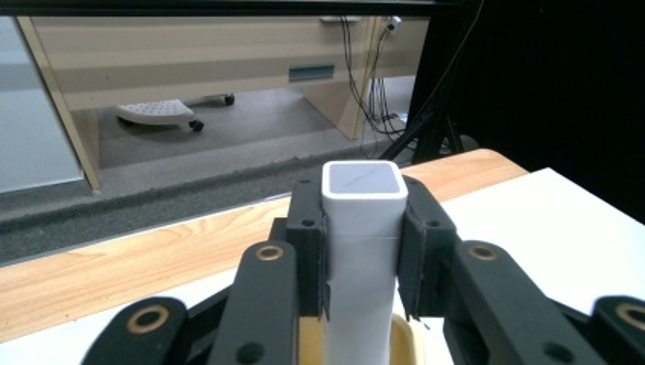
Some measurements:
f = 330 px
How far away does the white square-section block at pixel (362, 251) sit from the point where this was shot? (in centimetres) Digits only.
9.2

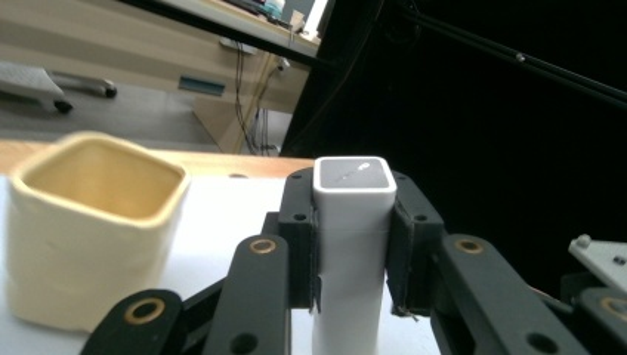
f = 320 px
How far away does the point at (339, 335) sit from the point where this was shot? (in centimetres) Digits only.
10.7

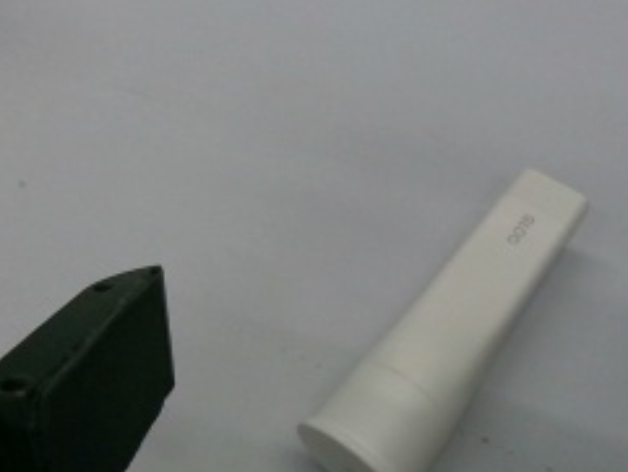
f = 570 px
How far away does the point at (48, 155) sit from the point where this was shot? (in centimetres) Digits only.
18.0

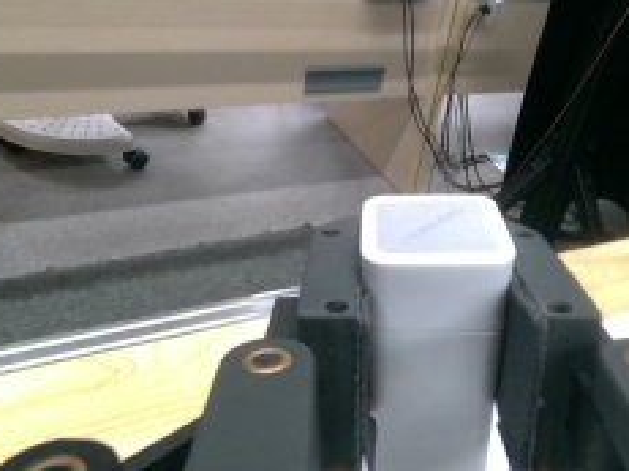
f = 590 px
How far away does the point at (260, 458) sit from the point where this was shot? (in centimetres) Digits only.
5.6

